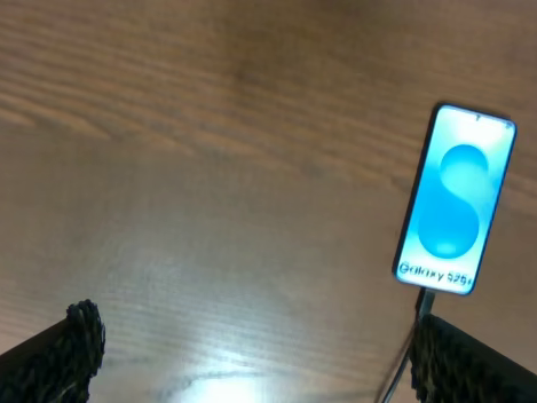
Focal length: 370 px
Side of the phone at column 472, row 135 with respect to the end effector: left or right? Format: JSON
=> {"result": "right"}
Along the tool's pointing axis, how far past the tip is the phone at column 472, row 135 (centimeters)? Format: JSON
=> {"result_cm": 24.1}
